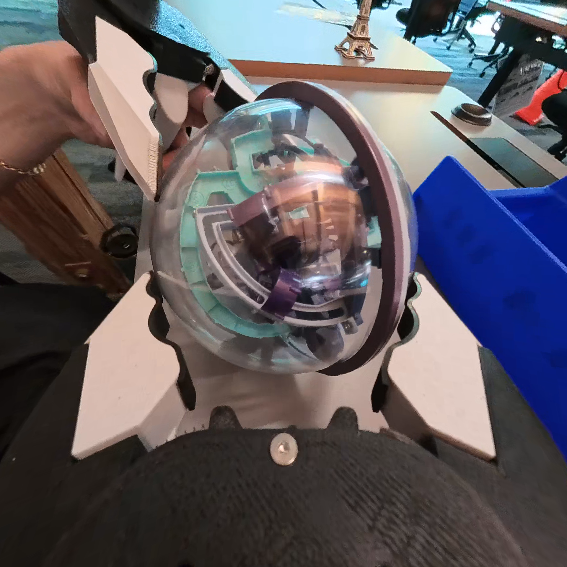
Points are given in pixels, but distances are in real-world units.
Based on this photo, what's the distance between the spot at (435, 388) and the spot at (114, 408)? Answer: 8.5 centimetres
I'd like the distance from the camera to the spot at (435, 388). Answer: 6.6 centimetres
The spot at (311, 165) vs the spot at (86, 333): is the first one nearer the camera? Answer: yes
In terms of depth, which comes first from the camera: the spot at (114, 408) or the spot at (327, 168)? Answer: the spot at (114, 408)
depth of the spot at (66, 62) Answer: 15.4 centimetres
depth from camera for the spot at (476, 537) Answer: 3.9 centimetres
